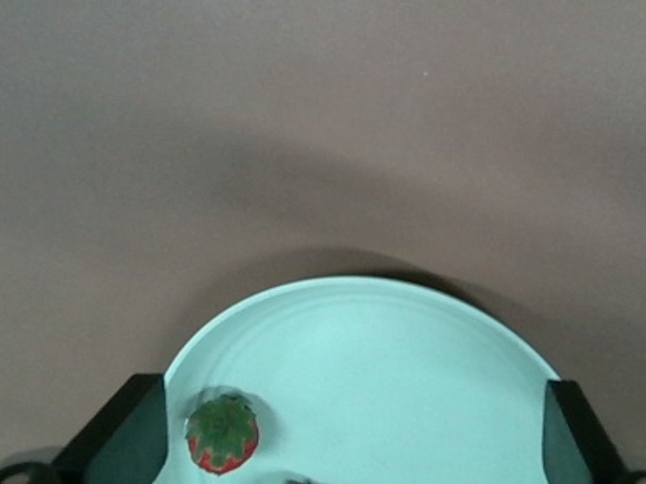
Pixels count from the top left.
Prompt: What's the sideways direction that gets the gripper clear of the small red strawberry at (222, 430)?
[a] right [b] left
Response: a

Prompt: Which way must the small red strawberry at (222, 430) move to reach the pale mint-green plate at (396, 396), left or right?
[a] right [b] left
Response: a

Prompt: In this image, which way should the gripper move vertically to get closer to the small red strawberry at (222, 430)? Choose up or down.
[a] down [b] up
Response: a

